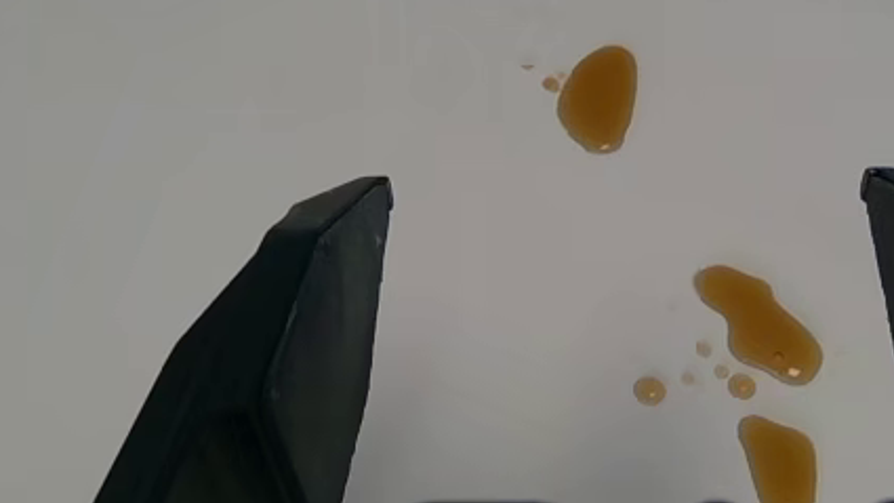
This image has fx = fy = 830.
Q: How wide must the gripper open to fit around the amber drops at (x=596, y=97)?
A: 3.0cm
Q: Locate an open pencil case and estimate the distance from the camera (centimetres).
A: I can't see the open pencil case here.
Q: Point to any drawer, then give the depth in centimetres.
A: I can't tell, because I don't see any drawer.
